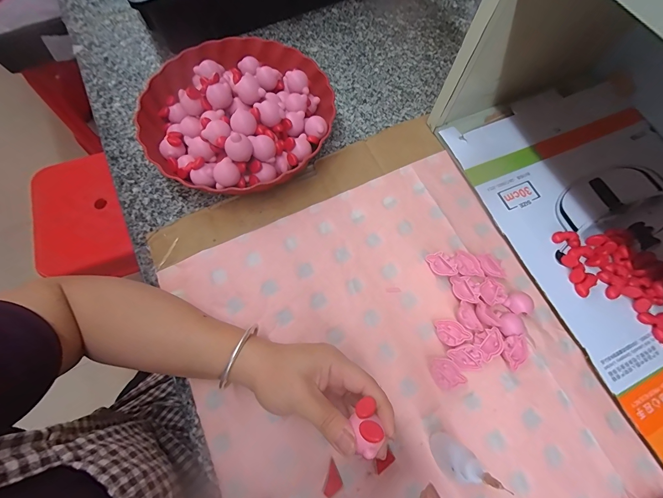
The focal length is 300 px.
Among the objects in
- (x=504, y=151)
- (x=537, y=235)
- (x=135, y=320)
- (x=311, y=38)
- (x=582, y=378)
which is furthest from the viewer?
(x=311, y=38)

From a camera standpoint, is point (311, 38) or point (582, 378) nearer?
point (582, 378)

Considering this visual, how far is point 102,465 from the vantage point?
0.677 ft

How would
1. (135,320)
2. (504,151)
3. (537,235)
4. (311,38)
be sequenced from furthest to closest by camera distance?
(311,38)
(504,151)
(537,235)
(135,320)

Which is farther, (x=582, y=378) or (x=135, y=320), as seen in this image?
(x=582, y=378)

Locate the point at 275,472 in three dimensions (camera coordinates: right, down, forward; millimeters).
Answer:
(-52, 208, 283)

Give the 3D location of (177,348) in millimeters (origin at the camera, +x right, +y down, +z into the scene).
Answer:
(-137, 88, 269)

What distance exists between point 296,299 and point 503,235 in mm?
261

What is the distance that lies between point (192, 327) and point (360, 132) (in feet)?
1.08

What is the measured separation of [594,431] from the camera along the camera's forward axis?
0.30 m

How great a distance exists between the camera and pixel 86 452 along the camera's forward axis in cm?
21.0

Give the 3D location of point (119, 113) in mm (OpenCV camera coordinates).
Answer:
(-301, -193, 427)

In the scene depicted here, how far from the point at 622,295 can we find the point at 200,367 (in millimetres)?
452

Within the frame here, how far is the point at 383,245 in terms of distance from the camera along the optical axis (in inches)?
14.37

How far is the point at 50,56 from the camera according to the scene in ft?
2.53

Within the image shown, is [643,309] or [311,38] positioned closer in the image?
[643,309]

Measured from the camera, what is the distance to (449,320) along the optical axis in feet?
1.08

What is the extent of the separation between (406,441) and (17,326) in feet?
1.10

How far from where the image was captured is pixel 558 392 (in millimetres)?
311

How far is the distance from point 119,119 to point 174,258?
234 millimetres

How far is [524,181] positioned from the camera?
38.3 centimetres

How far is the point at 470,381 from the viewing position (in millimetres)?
316

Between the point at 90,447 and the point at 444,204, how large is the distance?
0.41m
